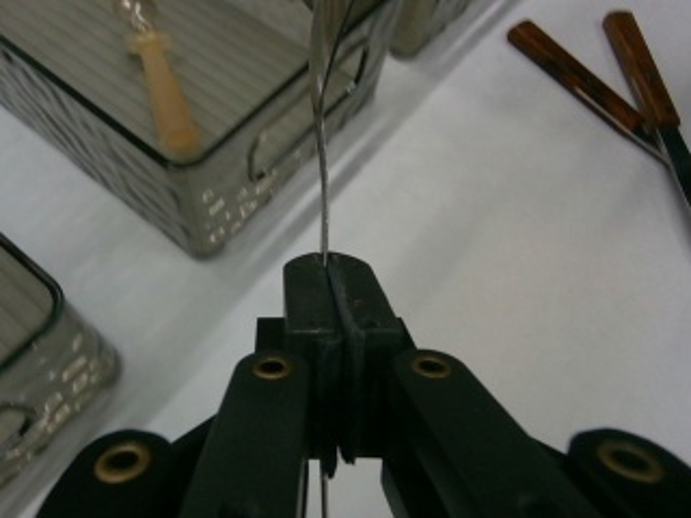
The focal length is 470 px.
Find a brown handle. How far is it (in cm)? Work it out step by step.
Position in the image: (527, 37)
Endpoints: (514, 26), (642, 132)
Apparent span = sqrt((642 - 514)^2 + (132 - 26)^2) = 166 px
True span: about 10.0 cm
Depth = focal length * true span / apparent span = 470 * 10.0 / 166 = 28.3 cm
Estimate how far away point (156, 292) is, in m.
0.219
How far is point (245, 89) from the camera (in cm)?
27.4
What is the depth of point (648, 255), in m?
0.238
